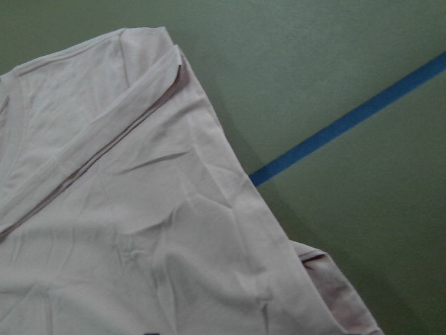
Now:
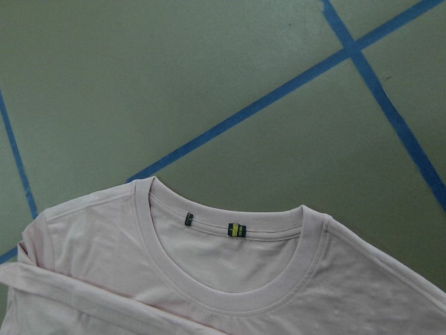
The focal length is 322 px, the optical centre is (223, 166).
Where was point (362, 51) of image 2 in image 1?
out of view
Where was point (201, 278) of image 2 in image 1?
out of view
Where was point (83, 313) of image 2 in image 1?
out of view
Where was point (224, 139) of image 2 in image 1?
[319, 159]
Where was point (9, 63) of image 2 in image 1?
out of view
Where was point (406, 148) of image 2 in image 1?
out of view
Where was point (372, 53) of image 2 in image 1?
out of view
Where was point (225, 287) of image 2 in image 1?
out of view
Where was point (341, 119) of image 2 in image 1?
out of view
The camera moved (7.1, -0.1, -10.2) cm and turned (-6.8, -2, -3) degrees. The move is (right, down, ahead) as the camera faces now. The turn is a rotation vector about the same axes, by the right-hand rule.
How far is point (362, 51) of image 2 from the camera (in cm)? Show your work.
Match in image 1: out of view, so can't triangulate
Depth ≈ 27.5 cm
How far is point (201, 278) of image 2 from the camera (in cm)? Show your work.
Match in image 1: out of view, so can't triangulate
Depth ≈ 30.7 cm
